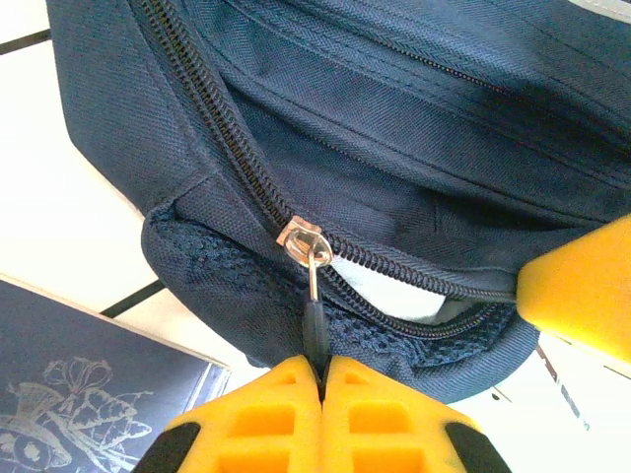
Operator: Suppose a camera move to centre the bag seen at <218, 128> is too small. Which side of centre will the bag seen at <218, 128> still be on, right or left?
Robot: Left
Operator: Relative to the bag seen at <218, 128>, is the camera's pointing error a rightward one?
Robot: Yes
